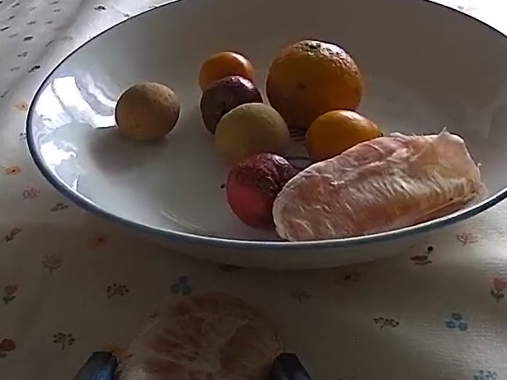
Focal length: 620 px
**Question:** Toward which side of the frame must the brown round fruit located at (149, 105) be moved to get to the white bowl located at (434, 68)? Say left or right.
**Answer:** right

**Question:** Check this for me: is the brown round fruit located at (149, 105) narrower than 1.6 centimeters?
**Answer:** no

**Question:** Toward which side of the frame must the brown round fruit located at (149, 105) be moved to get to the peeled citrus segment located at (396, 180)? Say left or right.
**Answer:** right

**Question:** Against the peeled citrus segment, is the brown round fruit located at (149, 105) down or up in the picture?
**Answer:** up

